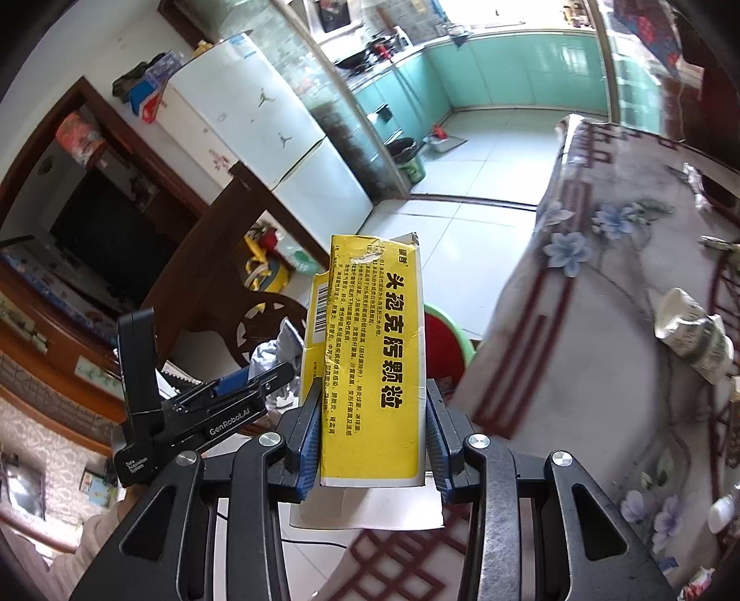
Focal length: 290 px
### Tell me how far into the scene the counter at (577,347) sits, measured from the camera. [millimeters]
That's 211 mm.

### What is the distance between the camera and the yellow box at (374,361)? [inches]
About 4.0 in from the camera.

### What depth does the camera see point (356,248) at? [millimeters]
Roughly 119 mm.

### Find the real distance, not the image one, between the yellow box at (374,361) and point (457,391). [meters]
They're about 0.189 m apart.

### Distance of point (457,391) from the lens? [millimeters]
262 mm, roughly.

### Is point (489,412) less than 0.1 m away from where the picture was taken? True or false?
false

